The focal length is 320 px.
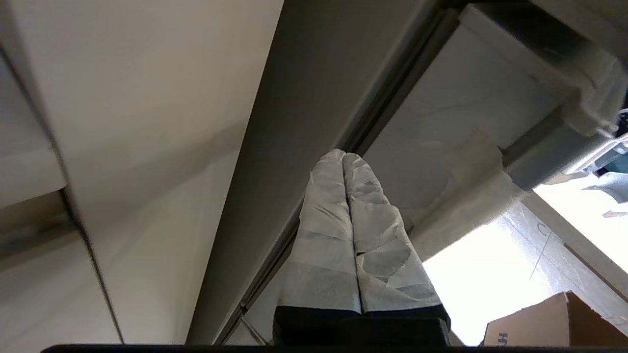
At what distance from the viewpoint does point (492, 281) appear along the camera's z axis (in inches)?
58.81

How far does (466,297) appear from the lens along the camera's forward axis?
1437mm

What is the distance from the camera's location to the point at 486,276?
1500mm
